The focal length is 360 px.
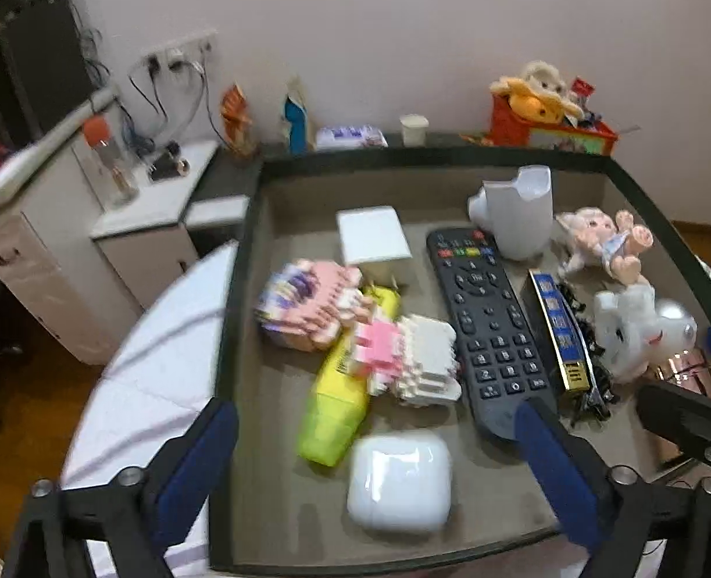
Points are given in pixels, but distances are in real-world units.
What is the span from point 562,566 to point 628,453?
0.237 feet

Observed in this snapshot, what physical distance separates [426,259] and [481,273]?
0.137 ft

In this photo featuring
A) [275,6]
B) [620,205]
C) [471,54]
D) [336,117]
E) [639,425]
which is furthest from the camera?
[336,117]

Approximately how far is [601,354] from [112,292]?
3.631ft

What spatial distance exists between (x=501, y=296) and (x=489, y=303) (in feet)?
0.036

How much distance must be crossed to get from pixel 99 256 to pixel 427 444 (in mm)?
1018

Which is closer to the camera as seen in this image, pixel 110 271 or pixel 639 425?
pixel 639 425

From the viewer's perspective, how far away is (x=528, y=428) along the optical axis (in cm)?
9.8

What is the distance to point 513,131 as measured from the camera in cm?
80.3

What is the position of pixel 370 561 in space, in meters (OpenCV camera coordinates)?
(0.005, 0.120, 0.124)

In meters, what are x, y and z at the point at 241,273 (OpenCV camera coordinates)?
(-0.058, -0.008, 0.175)

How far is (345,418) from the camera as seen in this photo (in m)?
0.155

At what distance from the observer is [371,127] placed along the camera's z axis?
1005 millimetres

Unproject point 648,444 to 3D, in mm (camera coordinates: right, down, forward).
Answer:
(165, 87, 138)

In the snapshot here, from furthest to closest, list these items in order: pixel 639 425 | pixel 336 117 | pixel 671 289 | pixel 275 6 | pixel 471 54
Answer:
pixel 336 117 > pixel 471 54 > pixel 275 6 > pixel 671 289 > pixel 639 425

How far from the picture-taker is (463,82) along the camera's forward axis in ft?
2.911

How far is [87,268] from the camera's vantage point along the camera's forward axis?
76.2 centimetres

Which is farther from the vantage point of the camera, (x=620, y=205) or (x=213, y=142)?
(x=213, y=142)

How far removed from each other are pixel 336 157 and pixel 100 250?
91.0 centimetres

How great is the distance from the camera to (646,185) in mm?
1111

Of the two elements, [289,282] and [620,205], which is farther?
[620,205]

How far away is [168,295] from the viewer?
241mm

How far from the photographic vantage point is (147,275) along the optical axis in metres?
0.907
